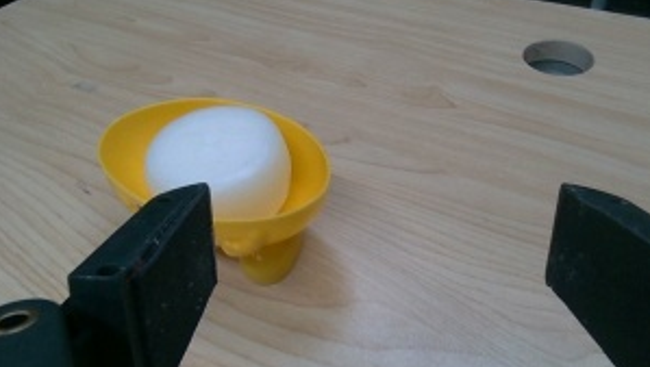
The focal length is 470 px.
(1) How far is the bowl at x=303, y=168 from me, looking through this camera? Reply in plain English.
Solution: Seen from the camera, the bowl at x=303, y=168 lies at a depth of 9.0 inches.
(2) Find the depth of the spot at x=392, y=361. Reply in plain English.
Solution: The spot at x=392, y=361 has a depth from the camera of 7.9 inches.
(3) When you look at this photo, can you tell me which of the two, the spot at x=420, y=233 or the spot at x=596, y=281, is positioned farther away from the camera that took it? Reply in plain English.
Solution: Measured from the camera, the farther of the spot at x=420, y=233 and the spot at x=596, y=281 is the spot at x=420, y=233.
